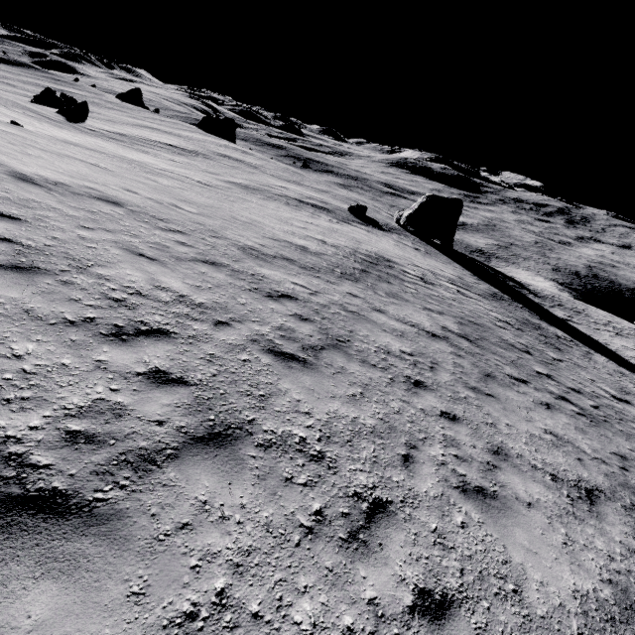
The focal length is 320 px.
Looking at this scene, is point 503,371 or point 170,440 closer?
point 170,440

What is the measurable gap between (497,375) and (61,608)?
11595 millimetres

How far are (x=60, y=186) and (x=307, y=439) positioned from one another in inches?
400

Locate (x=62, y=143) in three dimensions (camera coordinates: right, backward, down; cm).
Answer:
(-1406, -1747, -958)

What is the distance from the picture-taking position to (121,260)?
659 centimetres

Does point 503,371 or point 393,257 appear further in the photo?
point 393,257

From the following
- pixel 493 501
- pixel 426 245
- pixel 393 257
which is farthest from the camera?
pixel 426 245

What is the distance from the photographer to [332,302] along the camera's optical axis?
10.0 m

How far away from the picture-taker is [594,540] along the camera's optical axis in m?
5.64

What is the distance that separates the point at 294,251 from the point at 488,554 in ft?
39.5

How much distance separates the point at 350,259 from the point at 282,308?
389 inches

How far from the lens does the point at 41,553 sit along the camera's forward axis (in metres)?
2.35

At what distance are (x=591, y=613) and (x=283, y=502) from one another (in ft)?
14.9

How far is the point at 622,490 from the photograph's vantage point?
7652mm

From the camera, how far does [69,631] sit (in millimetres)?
2104

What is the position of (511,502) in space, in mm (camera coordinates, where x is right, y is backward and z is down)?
(3384, -5539, 3228)

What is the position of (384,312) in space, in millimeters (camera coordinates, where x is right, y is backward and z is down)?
(2421, -11477, -197)

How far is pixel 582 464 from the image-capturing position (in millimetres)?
7887

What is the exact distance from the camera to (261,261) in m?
10.8

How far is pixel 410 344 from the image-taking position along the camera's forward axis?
382 inches

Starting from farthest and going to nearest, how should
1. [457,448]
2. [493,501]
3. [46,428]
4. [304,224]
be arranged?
[304,224]
[457,448]
[493,501]
[46,428]

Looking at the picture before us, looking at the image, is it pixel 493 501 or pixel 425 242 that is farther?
pixel 425 242

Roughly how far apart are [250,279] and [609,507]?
9788 millimetres
